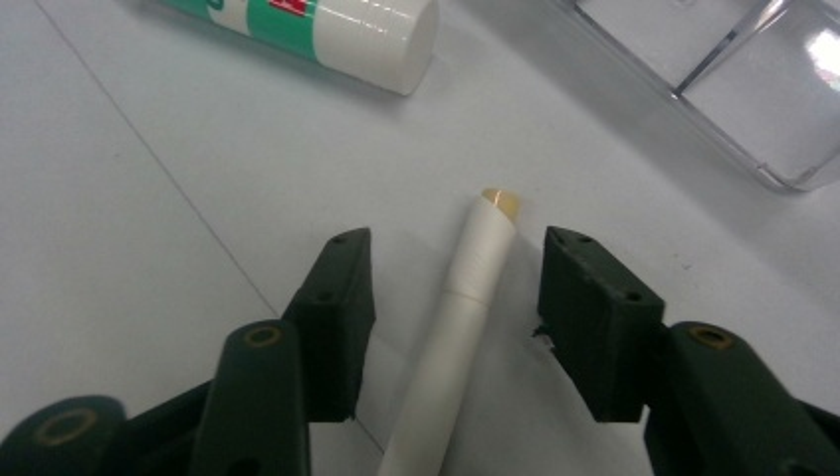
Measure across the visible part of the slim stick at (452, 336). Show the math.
Actual span ≈ 1.1 cm
Edge pixels: (431, 329), (478, 345)
Span in pixels = √((478 - 431)² + (345 - 329)²) = 50 px
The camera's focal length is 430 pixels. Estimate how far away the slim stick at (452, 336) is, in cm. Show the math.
Distance from the camera = focal length × actual span / span in pixels = 430 × 1.1 / 50 = 9.5 cm
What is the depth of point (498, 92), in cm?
12.5
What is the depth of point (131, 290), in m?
0.112
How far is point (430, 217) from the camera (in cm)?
11.6
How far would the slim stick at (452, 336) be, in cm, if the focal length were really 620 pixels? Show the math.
Distance from the camera = focal length × actual span / span in pixels = 620 × 1.1 / 50 = 13.6 cm
